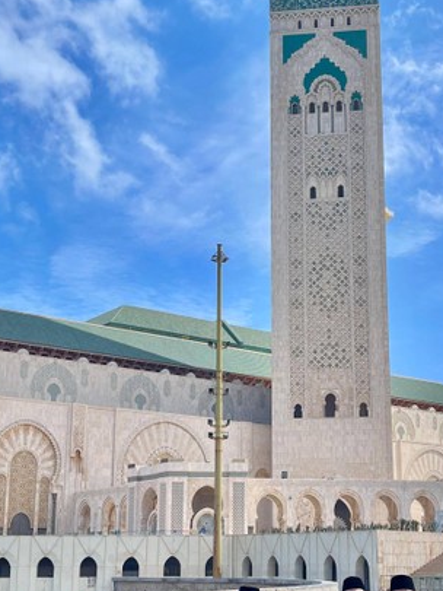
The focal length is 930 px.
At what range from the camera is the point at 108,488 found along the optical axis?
138ft

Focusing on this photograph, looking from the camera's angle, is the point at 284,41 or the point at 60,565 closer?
the point at 60,565

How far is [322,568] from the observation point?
101ft

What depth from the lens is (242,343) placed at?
5897 centimetres

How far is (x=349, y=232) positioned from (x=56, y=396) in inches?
670

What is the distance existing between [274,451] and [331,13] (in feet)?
76.7

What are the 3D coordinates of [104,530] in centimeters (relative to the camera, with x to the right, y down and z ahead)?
(-527, 1058, 4153)

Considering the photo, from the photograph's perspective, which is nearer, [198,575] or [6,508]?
[198,575]

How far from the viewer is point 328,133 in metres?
48.8

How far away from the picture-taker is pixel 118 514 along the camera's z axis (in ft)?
134

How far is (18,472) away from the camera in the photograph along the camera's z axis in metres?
42.9

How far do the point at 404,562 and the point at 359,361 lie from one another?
16081 millimetres

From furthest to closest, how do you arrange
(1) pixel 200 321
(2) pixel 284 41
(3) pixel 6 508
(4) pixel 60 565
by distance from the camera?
(1) pixel 200 321 > (2) pixel 284 41 > (3) pixel 6 508 > (4) pixel 60 565

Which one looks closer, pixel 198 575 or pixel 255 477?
pixel 198 575

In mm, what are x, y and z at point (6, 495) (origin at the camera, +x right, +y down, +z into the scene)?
(-9779, 9128, 42403)

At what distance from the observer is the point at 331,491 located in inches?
1634

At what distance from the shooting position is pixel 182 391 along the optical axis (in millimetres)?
50436

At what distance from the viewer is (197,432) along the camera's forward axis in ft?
157

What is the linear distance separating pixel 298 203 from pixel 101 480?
56.4 ft

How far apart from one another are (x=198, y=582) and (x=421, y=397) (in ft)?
116

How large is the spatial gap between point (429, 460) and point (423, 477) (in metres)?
1.07

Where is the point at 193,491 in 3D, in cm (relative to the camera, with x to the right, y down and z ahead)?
(-120, 832, 3912)

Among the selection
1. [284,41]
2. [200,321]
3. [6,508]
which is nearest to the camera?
[6,508]
